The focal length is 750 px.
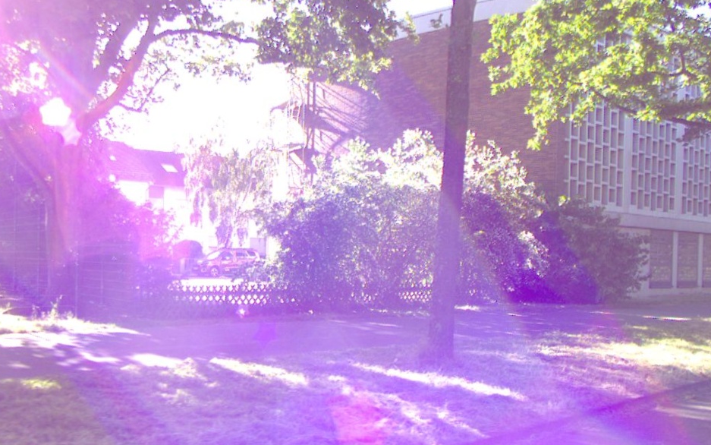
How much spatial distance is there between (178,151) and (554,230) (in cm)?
4192

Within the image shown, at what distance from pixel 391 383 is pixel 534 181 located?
15.6m

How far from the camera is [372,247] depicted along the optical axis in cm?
1814

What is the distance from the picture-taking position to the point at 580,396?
8.42m

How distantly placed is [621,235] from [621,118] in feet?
20.7

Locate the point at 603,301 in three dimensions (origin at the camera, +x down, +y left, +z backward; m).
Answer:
(2.38, -7.47, -25.38)

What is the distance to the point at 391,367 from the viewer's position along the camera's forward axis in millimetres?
9220

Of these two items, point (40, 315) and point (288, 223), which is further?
point (288, 223)

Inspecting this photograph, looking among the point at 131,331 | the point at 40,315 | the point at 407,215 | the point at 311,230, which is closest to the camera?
the point at 131,331

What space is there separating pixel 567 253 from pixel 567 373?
16672 mm

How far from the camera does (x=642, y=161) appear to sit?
3224 centimetres

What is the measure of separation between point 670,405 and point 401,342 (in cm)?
393

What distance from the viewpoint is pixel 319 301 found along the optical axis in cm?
1815

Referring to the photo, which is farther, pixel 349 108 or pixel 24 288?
pixel 349 108

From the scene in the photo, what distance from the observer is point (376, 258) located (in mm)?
20677

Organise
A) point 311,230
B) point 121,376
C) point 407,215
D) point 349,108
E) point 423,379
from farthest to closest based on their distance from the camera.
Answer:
1. point 349,108
2. point 407,215
3. point 311,230
4. point 423,379
5. point 121,376

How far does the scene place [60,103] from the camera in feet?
49.4

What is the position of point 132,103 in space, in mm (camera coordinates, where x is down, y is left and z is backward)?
(-2800, 5386, -17792)

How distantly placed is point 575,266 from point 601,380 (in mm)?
15807

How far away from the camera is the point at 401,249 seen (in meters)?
20.7

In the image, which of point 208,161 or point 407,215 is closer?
point 407,215

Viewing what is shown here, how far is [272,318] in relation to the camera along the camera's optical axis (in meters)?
15.1

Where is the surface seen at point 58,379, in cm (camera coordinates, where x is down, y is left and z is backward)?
(151, 297, -711)
